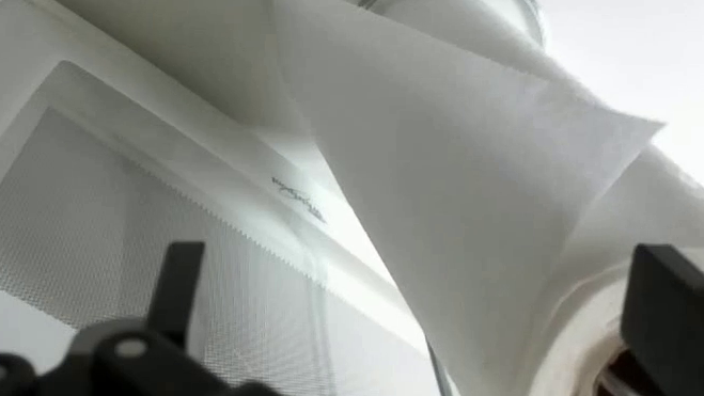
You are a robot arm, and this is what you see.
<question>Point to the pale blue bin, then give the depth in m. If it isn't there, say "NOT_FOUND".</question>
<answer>NOT_FOUND</answer>
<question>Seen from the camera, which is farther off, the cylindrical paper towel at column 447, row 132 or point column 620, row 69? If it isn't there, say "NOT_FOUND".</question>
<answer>point column 620, row 69</answer>
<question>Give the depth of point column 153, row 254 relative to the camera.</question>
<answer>about 0.35 m</answer>
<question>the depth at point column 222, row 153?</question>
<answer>about 0.42 m</answer>
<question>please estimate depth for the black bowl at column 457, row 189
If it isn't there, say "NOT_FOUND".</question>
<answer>NOT_FOUND</answer>
